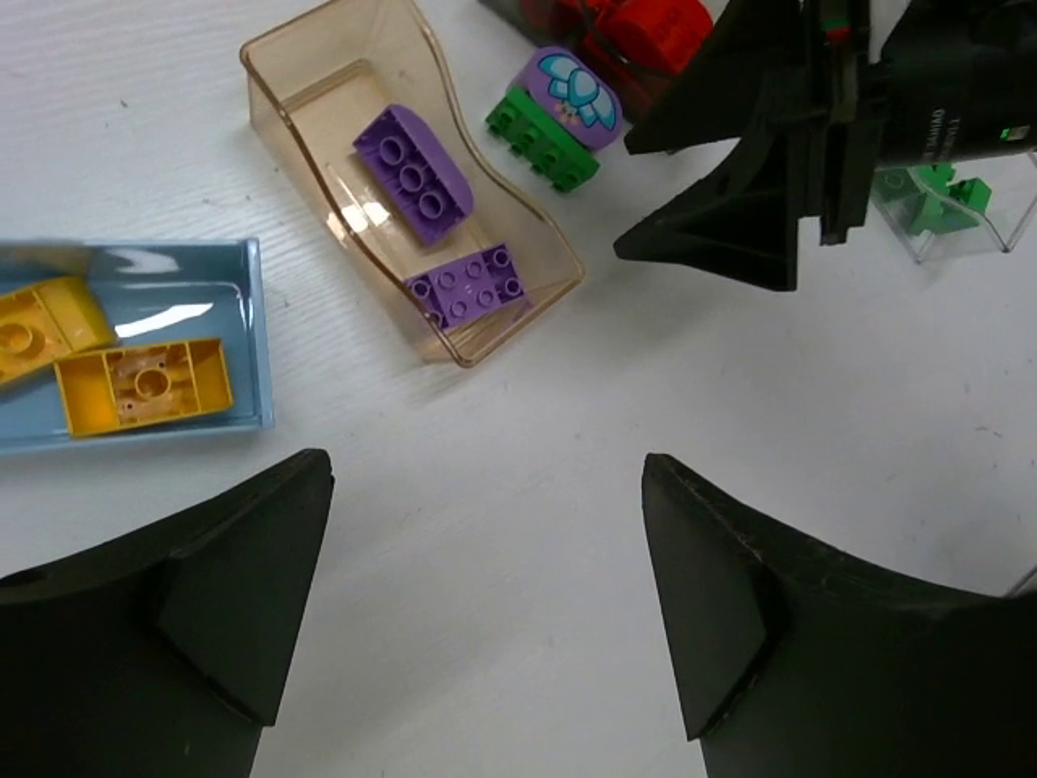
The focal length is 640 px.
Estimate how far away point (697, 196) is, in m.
0.25
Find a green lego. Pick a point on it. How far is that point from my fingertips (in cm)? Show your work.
Where the fingertips would meet: at (483, 467), depth: about 14.9 cm
Green lego: at (538, 138), depth: about 34.6 cm
Ahead = object depth - fingertip depth = 34.6 - 14.9 = 19.7 cm
Right of the fingertips: about 2.3 cm
Down from the fingertips: about -15.7 cm
Straight-line distance = sqrt(ahead^2 + right^2 + down^2) = sqrt(19.7^2 + 2.3^2 + (-15.7)^2) = 25.3 cm
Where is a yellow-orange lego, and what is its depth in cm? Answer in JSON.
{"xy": [117, 389], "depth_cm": 25.5}
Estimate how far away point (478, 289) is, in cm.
33.5
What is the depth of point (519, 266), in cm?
35.7
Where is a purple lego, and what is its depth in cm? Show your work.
Pixel: (401, 153)
Edges: (377, 119), (456, 226)
Size in the image = sqrt((456 - 377)^2 + (226 - 119)^2) = 133 px
Real size: about 6.4 cm
Depth = focal length * real size / size in the image = 640 * 6.4 / 133 = 30.8 cm
